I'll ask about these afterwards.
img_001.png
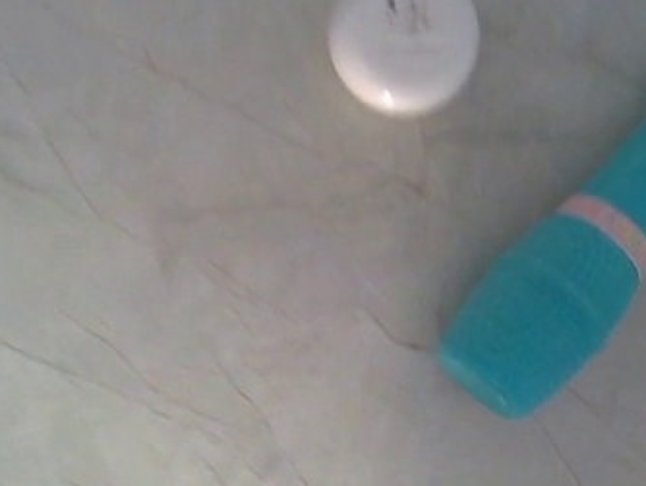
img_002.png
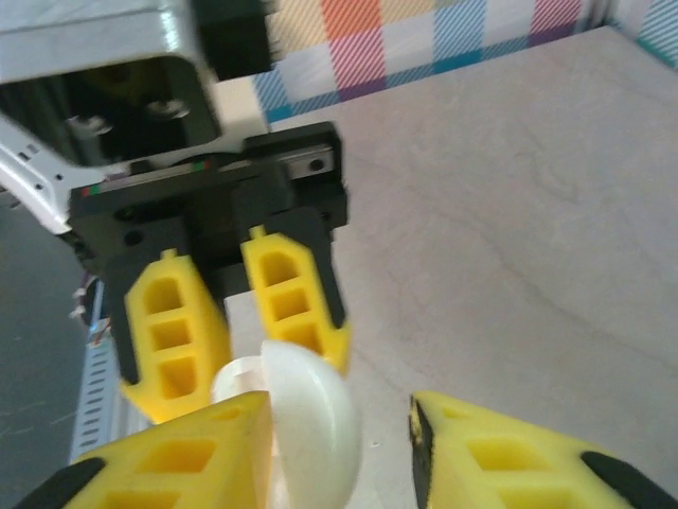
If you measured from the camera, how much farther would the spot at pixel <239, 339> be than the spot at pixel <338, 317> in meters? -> 0.336
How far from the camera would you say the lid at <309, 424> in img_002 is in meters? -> 0.093
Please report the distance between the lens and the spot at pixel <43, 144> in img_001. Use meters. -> 0.245
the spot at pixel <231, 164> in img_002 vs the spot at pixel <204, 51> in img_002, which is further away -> spot at pixel <231, 164> in img_002
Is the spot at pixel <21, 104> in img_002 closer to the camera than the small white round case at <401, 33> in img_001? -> yes
